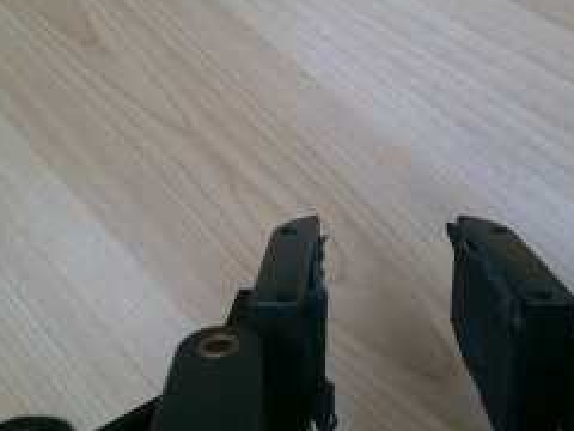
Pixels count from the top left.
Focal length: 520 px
Is it the case that the spot at pixel 309,243 lies farther from the camera than the spot at pixel 558,211? (yes/no)
No.

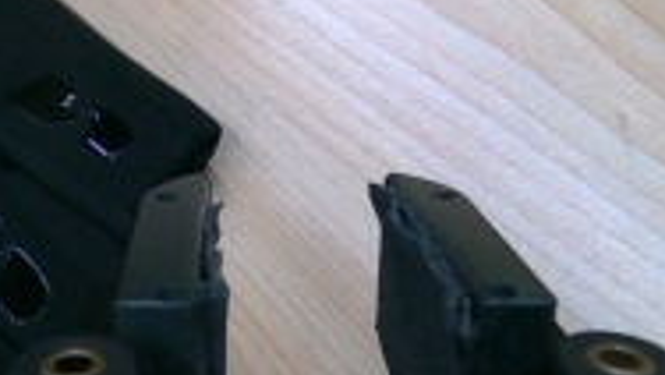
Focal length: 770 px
Is it the case that the spot at pixel 542,192 lies farther from the camera than the spot at pixel 528,369? (yes/no)
Yes.

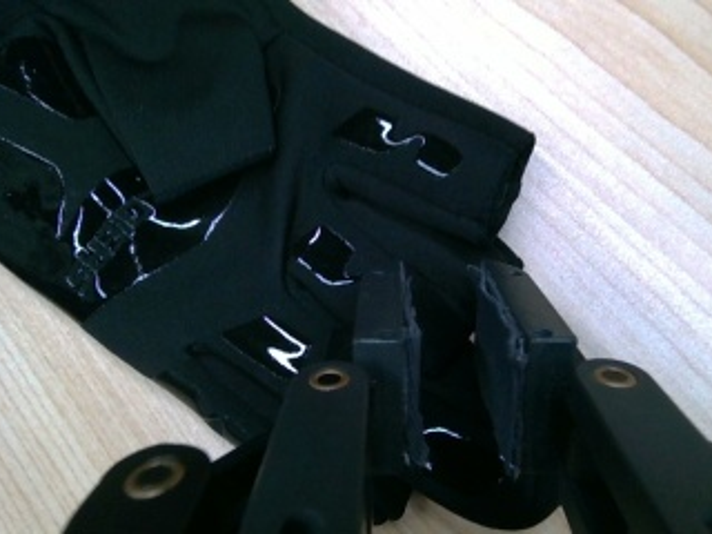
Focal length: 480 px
Is it the case that the spot at pixel 339,190 lies farther from the camera than the spot at pixel 388,292? (yes/no)
Yes.

